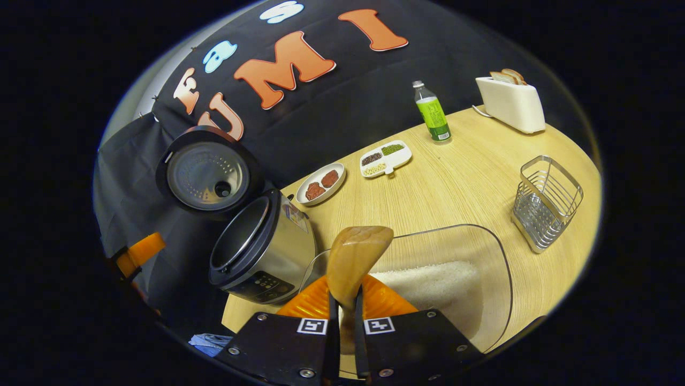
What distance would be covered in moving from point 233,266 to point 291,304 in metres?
0.182

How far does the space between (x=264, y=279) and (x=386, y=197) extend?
12.10 inches

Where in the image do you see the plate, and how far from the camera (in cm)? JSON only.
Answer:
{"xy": [320, 184], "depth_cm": 61.5}

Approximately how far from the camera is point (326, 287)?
0.349 ft

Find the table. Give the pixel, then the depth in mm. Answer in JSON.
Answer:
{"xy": [460, 182], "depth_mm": 280}

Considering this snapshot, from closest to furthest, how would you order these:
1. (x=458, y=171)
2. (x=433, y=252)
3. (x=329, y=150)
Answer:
(x=433, y=252)
(x=458, y=171)
(x=329, y=150)

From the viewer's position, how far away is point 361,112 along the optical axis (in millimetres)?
579

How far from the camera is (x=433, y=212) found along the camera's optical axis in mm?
273

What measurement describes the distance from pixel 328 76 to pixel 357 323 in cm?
70.6

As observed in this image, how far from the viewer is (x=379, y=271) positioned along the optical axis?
243mm

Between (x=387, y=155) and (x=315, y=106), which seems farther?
(x=315, y=106)

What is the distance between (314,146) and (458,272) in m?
0.699

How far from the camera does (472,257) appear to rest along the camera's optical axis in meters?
0.175

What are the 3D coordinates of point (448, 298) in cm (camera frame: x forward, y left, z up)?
(14.9, -13.4, -14.6)

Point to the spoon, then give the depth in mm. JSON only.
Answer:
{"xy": [353, 257], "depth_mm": 89}

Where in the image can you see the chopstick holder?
[546,201]

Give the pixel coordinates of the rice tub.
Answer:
[501,257]

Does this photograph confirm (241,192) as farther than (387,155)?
No

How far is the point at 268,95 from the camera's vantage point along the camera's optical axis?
525mm

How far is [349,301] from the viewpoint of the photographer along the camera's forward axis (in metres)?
0.092

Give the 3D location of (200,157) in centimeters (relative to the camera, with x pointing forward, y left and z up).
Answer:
(24.2, 28.0, 8.8)

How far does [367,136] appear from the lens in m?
0.651

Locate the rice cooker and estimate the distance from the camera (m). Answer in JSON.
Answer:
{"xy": [264, 246], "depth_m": 0.210}
